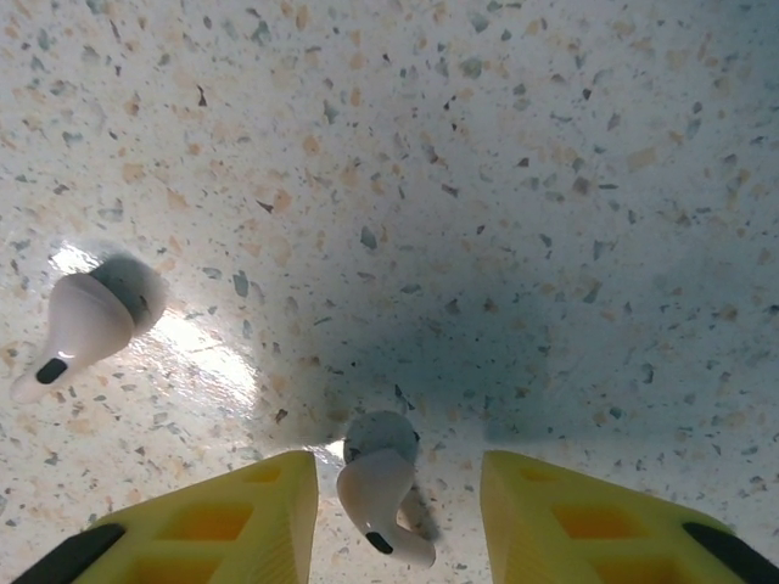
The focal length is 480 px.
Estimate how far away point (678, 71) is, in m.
0.082
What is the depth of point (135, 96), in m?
0.084
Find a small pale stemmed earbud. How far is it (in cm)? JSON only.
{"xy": [374, 483], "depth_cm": 9.5}
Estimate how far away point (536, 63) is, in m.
0.082
